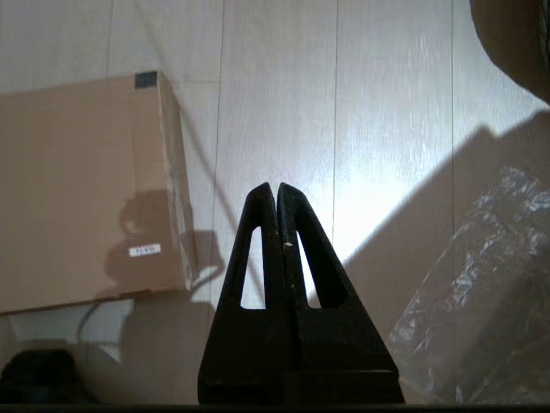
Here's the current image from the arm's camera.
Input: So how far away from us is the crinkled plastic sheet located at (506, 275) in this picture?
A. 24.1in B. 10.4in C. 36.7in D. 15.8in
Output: A
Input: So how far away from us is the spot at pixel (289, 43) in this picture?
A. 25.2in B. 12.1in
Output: A
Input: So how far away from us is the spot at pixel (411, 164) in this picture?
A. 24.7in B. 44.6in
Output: A
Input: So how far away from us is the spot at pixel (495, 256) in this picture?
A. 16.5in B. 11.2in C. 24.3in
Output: C
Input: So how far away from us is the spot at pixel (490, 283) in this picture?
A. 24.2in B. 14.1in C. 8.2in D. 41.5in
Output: A
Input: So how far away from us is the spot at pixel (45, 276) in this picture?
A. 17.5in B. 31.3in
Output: A
